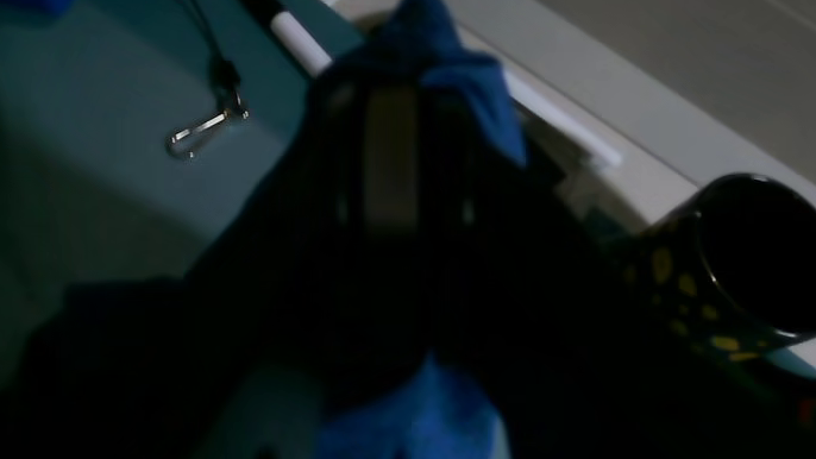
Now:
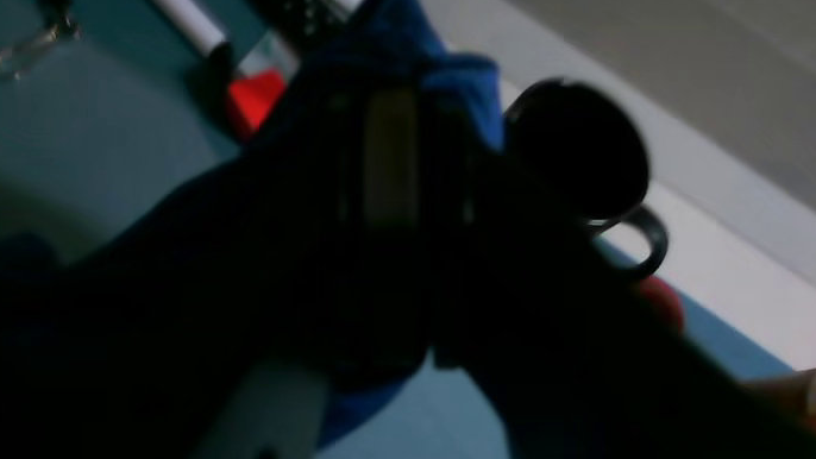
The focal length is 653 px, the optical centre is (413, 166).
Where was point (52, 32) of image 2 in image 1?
[224, 112]
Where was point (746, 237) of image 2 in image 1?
out of view
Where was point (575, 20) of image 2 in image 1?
[736, 104]
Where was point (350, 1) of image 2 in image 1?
[501, 82]
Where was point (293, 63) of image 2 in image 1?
hidden
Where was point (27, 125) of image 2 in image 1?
[202, 204]
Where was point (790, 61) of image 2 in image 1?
out of view
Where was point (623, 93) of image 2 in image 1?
[788, 180]
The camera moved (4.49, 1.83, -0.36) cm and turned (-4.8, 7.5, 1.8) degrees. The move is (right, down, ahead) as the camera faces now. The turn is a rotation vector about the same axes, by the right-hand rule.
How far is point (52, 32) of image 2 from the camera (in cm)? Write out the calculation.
In image 1: (224, 112)
Lens distortion: small
Without the rotation = (224, 112) rotated by (4.8, -7.5, -1.8) degrees = (122, 60)
Parallax in x = 122 - 52 = 70 px
Pixels from centre = 122 - 413 = -291 px
Depth = (focal length * move right - pixels from centre * move ahead) / parallax = (653 * 4.49 - (-291) * (-0.36)) / 70 = (2931.97 - 104.76) / 70 = 2827.21 / 70 = 40.4 cm
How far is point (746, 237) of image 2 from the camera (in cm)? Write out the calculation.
In image 1: out of view, so can't triangulate
Estimated depth ≈ 49.7 cm
